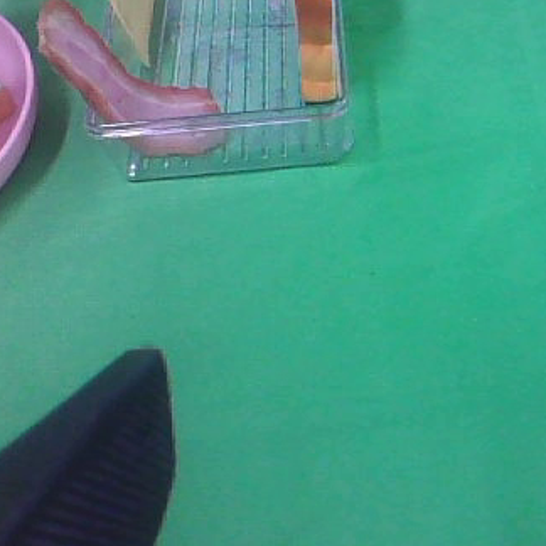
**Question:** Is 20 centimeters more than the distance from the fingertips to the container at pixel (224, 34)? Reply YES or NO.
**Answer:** NO

